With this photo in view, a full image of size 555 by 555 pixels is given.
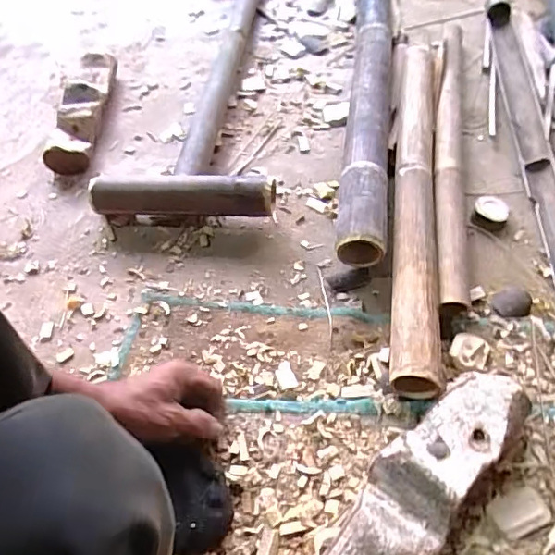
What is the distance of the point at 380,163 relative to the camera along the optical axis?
69.1 cm

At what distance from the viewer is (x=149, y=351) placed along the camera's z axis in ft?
2.046

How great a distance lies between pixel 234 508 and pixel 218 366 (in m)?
0.158

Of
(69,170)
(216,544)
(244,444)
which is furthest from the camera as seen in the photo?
(69,170)

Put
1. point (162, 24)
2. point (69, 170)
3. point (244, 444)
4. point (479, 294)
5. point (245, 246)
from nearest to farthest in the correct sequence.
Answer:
point (244, 444) → point (479, 294) → point (245, 246) → point (69, 170) → point (162, 24)

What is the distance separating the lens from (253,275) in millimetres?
687

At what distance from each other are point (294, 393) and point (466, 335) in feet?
0.695

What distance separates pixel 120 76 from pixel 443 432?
0.876 m

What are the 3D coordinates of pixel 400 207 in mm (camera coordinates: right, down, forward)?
(160, -91, 674)

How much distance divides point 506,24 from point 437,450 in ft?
2.767

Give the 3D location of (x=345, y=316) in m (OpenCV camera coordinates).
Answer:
(0.083, 0.048, 0.626)

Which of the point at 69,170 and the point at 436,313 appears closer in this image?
the point at 436,313

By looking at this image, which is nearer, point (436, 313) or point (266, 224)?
point (436, 313)

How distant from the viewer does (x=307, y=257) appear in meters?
0.698

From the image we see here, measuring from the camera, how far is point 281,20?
1.082 meters

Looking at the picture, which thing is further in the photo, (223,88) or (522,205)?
(223,88)

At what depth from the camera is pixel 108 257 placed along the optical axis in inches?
28.28

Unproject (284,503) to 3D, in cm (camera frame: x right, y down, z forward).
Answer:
(0.7, 22.3, 50.8)

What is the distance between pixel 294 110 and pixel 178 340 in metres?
0.476

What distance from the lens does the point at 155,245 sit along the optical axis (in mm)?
720

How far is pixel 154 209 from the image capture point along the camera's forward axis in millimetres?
710

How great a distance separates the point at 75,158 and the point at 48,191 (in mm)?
67

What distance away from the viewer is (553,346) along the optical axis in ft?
1.928
